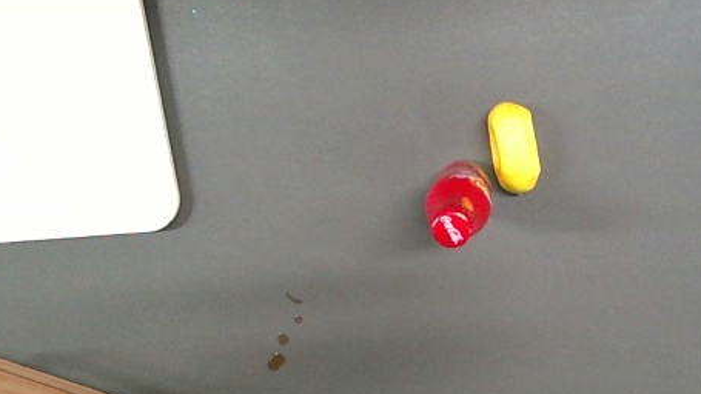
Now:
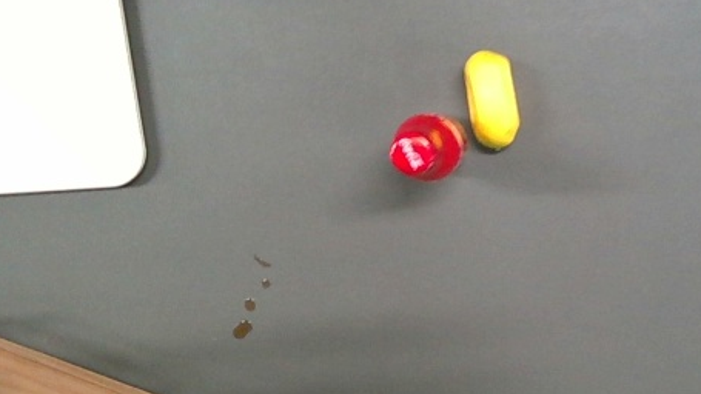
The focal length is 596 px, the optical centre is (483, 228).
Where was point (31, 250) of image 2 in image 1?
[71, 291]
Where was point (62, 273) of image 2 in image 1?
[101, 312]
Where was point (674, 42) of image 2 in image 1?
[687, 88]
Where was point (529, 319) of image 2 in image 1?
[548, 348]
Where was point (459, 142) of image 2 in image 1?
[488, 199]
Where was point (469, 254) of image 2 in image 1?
[491, 289]
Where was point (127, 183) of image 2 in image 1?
[162, 228]
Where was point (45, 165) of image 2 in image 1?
[81, 211]
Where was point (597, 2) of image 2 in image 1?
[613, 51]
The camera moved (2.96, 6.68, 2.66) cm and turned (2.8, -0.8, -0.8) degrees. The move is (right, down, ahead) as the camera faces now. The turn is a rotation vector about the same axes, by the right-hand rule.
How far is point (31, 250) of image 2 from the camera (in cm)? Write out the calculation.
Match in image 1: (71, 291)
Lens distortion: small
Corrected for the turn = (71, 291) rotated by (-2.8, 0.8, 0.8) degrees = (80, 314)
Shift in y = 314 - 250 = 64 px
Pixels from centre = 314 - 228 = 86 px
Depth = (focal length * move down - pixels from centre * move ahead) / shift = (596 * 6.68 - 86 * 2.66) / 64 = (3981.28 - 228.76) / 64 = 3752.52 / 64 = 58.6 cm
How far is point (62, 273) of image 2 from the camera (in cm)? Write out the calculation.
Match in image 1: (101, 312)
Lens distortion: small
Corrected for the turn = (101, 312) rotated by (-2.8, 0.8, 0.8) degrees = (108, 336)
Shift in y = 336 - 273 = 63 px
Pixels from centre = 336 - 228 = 108 px
Depth = (focal length * move down - pixels from centre * move ahead) / shift = (596 * 6.68 - 108 * 2.66) / 63 = (3981.28 - 287.28) / 63 = 3694 / 63 = 58.6 cm
